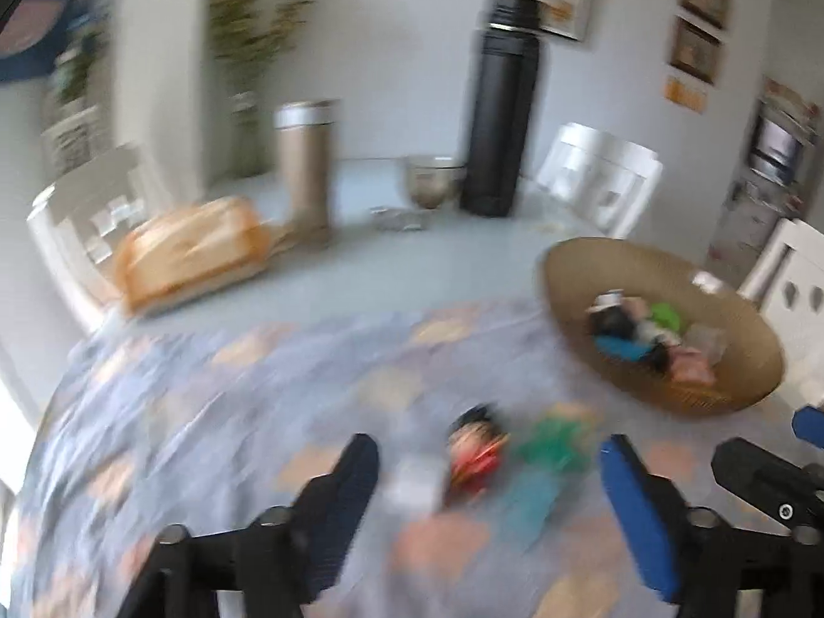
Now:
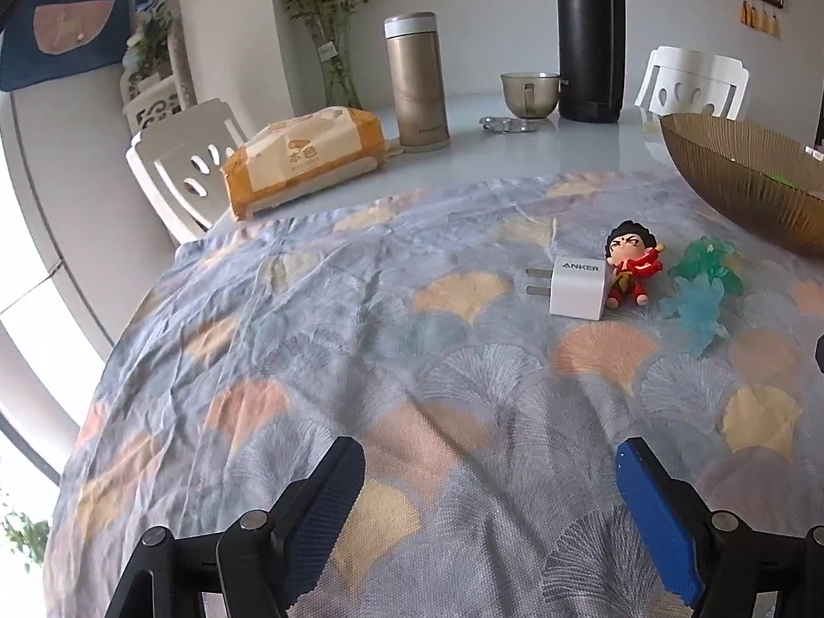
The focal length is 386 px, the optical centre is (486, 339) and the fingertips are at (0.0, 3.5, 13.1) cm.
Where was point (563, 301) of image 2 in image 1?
[401, 501]
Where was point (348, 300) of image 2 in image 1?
[222, 468]
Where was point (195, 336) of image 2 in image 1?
[97, 474]
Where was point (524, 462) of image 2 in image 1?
out of view
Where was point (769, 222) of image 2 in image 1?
[636, 379]
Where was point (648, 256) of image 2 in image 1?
[485, 454]
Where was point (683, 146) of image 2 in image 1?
[558, 287]
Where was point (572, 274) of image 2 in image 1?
[411, 479]
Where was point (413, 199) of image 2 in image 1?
[288, 332]
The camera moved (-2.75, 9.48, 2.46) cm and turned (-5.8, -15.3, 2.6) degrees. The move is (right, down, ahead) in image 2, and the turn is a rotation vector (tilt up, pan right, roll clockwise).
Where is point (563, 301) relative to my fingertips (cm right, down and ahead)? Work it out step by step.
In image 1: (401, 501)
Lens distortion: too large to triangulate
Depth by eye ≈ 20.0 cm
Right of the camera = (x − centre x) × depth / focal length = (563 − 486) × 20.0 / 386 = 4.0 cm
Down from the camera = (y − centre y) × depth / focal length = (301 − 339) × 20.0 / 386 = -2.0 cm
From the fingertips = (right, down, depth) − fingertips = (4.0, -2.0, 20.0) − (0.0, 3.5, 13.1) = (4.0, -5.5, 6.9) cm
Between the fingers? no
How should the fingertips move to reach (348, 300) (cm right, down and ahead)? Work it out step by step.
In image 1: (222, 468)
Lens distortion: too large to triangulate
Depth by eye ≈ 22.9 cm
Right of the camera ≈ -8.6 cm
Down from the camera ≈ -2.5 cm
From the fingertips = (right, down, depth) − fingertips = (-8.6, -2.5, 22.9) − (0.0, 3.5, 13.1) = (-8.6, -6.0, 9.8) cm
Between the fingers? no
